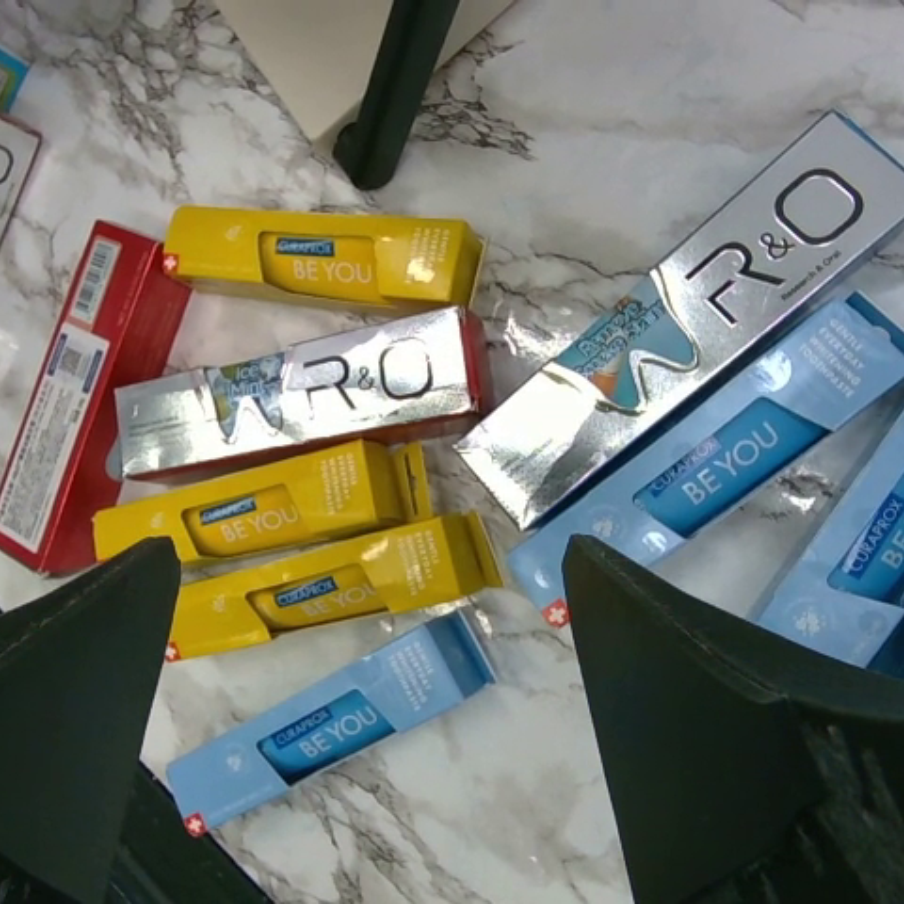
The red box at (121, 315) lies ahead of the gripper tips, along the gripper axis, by 22.0 centimeters.
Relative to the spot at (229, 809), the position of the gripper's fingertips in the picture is higher.
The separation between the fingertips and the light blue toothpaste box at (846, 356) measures 20.9 centimeters.
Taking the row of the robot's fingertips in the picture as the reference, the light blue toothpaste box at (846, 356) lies above it.
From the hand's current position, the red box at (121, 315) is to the left.
